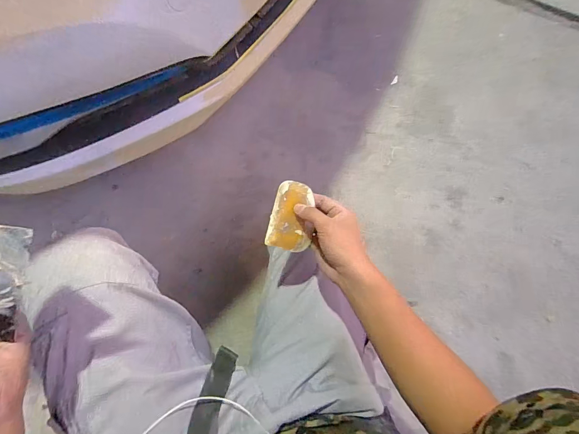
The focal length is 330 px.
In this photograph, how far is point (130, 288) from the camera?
1.424 feet

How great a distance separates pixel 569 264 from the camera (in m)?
0.907

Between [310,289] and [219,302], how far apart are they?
1.180 feet

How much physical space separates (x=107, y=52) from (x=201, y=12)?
14.0 cm

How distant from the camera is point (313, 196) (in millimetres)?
471

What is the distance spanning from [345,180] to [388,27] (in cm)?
45.9

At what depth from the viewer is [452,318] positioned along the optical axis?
30.93 inches

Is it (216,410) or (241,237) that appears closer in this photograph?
(216,410)

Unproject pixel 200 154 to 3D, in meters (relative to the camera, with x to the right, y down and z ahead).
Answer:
(-0.230, -0.160, 0.844)

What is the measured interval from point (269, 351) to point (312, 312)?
8.8cm

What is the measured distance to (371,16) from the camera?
92.4cm

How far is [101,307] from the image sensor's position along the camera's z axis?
40.3cm

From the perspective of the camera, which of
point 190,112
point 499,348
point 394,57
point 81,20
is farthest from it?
point 394,57

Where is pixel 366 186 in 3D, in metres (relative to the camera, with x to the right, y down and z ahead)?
(0.204, -0.082, 0.872)

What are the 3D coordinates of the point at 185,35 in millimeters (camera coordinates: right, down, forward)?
(-153, -267, 483)

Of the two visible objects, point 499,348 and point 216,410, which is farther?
point 499,348

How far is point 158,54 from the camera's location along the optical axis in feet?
1.610

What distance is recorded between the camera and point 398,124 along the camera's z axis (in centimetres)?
85.4

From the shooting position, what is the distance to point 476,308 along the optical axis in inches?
32.10

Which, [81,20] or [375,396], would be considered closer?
[81,20]

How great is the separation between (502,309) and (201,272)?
75.1 cm

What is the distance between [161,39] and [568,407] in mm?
623

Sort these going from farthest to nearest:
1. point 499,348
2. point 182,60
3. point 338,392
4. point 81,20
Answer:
point 499,348 > point 182,60 > point 338,392 > point 81,20
